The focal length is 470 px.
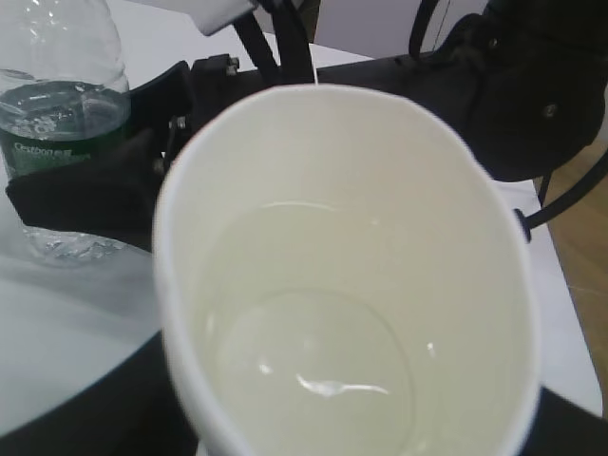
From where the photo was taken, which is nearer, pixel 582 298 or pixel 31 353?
pixel 31 353

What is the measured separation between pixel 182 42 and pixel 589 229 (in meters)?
1.541

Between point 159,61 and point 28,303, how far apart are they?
28.3 centimetres

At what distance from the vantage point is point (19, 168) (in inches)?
7.95

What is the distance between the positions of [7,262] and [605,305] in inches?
57.61

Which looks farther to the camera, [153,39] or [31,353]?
[153,39]

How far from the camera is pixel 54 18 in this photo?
178mm

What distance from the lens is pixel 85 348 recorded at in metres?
0.207

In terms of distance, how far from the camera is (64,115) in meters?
0.193

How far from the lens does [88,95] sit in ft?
0.641

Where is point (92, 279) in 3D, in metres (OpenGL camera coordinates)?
(-0.106, -0.034, -0.235)

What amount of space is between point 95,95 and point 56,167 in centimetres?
3.4

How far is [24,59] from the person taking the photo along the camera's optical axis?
17.8 centimetres

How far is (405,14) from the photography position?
1299mm

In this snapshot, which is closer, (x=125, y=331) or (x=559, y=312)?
(x=125, y=331)

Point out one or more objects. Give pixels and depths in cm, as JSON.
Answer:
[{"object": "bottle", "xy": [57, 123], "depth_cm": 19.3}]

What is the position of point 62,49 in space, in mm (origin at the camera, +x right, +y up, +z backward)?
(-94, 63, -183)

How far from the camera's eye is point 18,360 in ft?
0.648
